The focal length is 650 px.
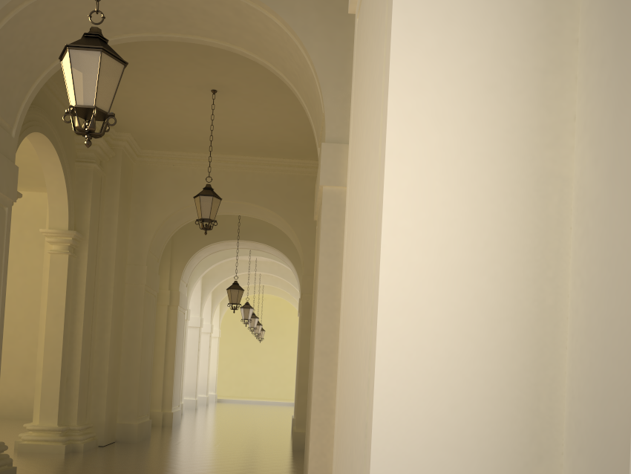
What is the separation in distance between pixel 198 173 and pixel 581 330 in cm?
1412

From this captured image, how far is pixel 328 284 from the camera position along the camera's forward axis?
6.39 metres

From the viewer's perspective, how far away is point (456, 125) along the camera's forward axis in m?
1.96

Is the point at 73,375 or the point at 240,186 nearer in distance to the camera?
the point at 73,375

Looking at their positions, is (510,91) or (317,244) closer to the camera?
(510,91)

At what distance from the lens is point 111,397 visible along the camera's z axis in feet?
44.8

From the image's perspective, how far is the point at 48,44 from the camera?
7.72m

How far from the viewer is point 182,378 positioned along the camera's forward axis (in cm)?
2380

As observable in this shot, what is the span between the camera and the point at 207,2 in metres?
7.42

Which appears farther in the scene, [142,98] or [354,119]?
[142,98]

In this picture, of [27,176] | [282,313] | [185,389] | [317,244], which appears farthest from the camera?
[282,313]

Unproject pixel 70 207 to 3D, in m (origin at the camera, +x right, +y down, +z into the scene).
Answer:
(-4.77, -0.55, 12.91)

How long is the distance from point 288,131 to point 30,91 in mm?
6340

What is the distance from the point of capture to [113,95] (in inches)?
199

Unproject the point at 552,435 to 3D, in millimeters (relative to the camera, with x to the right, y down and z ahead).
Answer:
(677, 560, 1786)

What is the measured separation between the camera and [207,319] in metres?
31.9

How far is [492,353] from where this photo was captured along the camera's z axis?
1.83 m

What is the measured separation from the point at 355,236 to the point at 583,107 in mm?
1018

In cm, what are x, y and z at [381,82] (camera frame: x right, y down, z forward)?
(21, -48, 215)

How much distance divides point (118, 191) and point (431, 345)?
13.2m

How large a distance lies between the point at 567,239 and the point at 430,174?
0.44 metres

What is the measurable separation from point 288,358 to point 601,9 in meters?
39.8

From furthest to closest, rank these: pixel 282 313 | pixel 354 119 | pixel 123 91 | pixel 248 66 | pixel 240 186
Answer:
pixel 282 313 > pixel 240 186 > pixel 123 91 > pixel 248 66 > pixel 354 119
